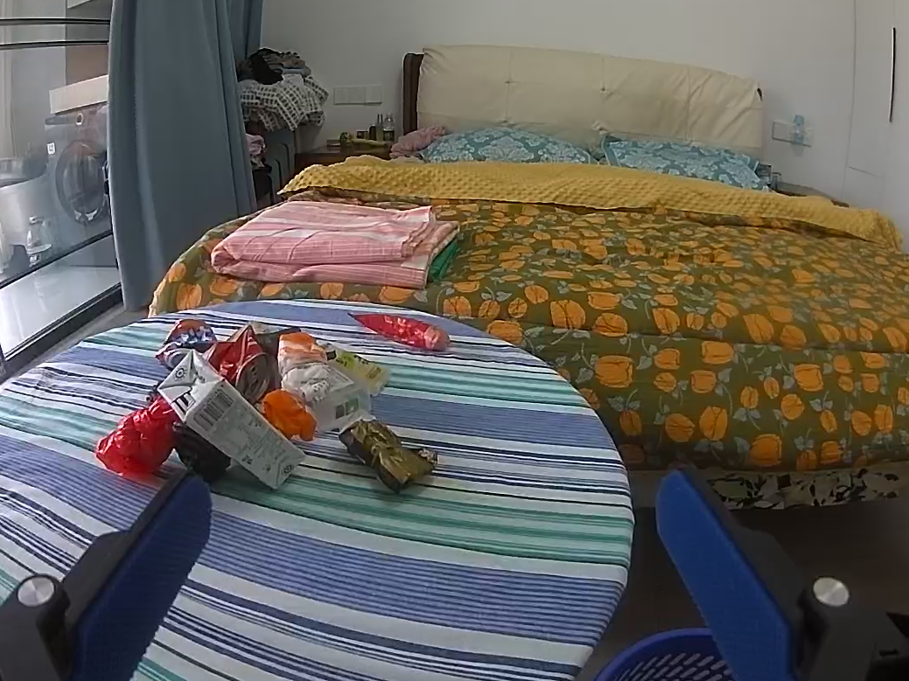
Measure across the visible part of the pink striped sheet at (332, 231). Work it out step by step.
Real size ≈ 35.8 cm
Edge pixels: (222, 240), (435, 223)
Apparent size = √((435 − 222)² + (240 − 223)²) = 214 px
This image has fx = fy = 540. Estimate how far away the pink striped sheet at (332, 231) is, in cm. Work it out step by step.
Depth = focal length × real size / apparent size = 540 × 35.8 / 214 = 90.3 cm
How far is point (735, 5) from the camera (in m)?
1.97
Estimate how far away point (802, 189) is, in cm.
219.8
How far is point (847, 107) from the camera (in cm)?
200.9
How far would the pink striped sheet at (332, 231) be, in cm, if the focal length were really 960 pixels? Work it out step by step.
Depth = focal length × real size / apparent size = 960 × 35.8 / 214 = 160.6 cm
